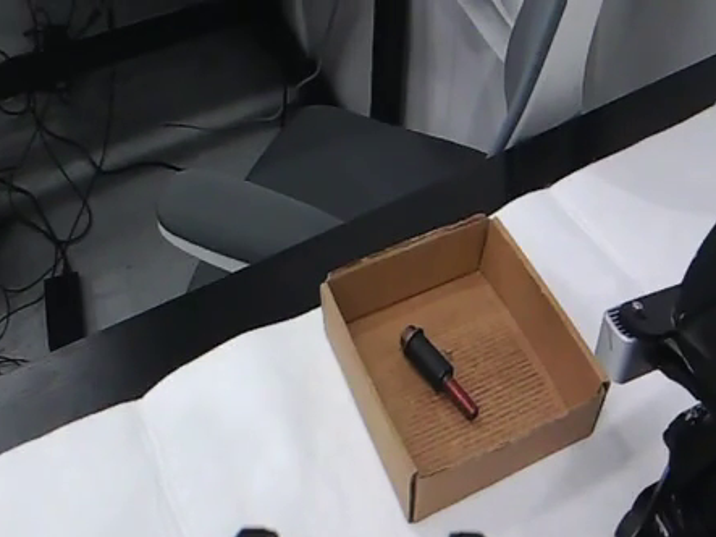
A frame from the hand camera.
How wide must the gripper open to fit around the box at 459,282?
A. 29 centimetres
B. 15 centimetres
B

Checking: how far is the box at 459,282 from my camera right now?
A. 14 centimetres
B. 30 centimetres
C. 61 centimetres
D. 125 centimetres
C

